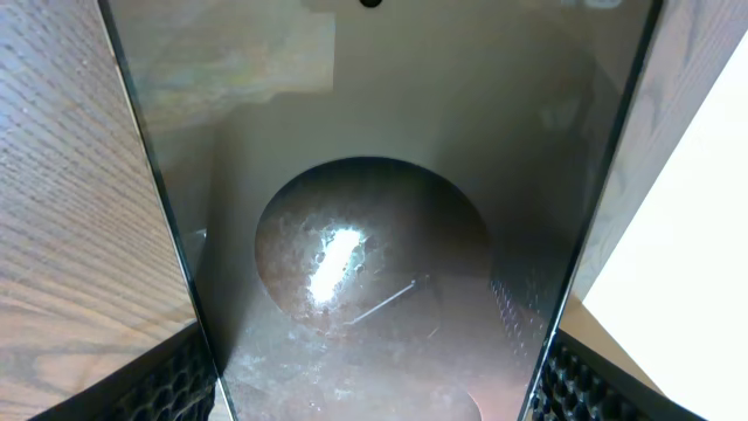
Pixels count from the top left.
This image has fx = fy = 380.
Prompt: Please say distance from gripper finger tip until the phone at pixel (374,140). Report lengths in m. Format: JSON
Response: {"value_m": 0.052}

